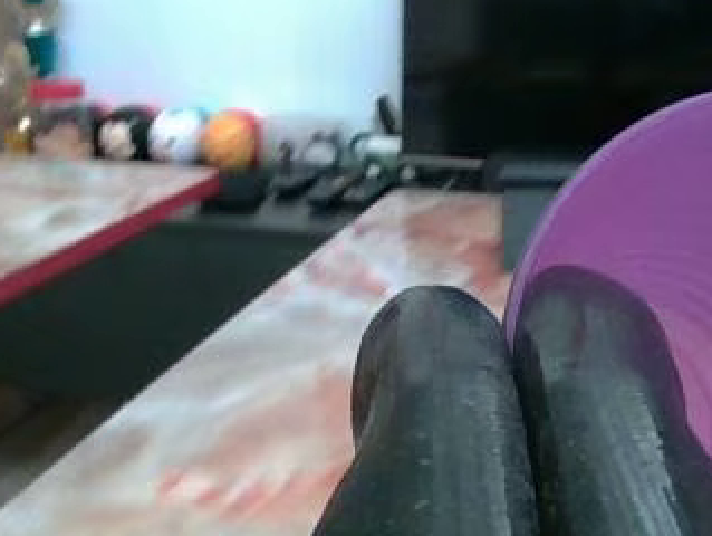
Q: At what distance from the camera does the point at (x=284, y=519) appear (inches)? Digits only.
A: 15.4
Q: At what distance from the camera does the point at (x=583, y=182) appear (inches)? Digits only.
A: 4.4
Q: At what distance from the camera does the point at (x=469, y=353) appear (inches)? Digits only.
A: 3.3
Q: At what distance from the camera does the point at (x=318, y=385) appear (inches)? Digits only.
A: 20.4
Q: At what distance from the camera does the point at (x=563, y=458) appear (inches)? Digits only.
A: 2.7
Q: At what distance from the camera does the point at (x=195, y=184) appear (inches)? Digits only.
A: 40.0
